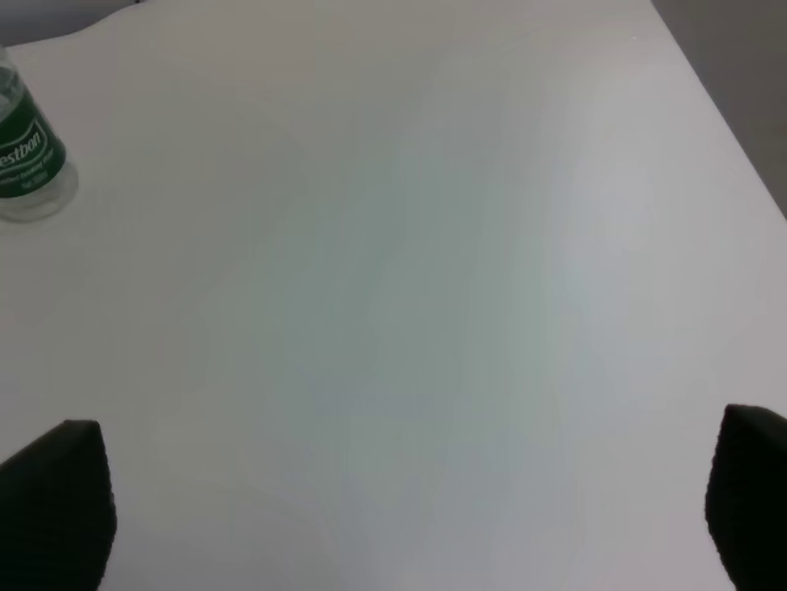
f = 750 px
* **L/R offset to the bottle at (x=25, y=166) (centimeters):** left by 18.0
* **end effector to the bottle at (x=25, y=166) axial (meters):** 0.281
